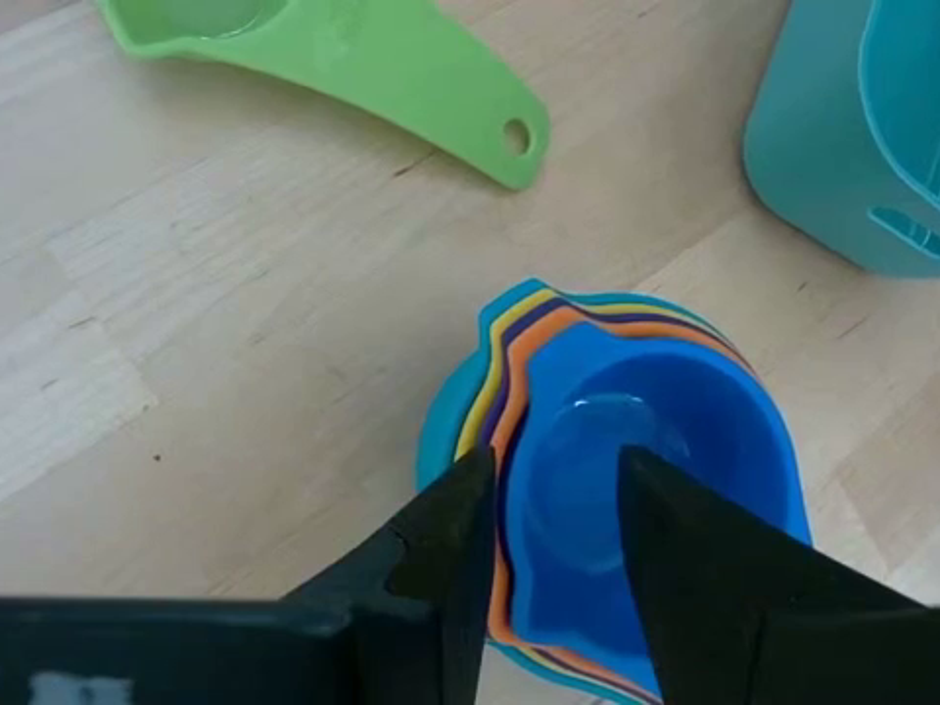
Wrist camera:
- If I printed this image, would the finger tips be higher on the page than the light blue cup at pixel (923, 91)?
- No.
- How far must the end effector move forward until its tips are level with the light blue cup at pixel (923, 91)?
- That'd be 6.7 inches.
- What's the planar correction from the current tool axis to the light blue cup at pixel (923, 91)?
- Shift 6.2 inches right and 2.8 inches up.
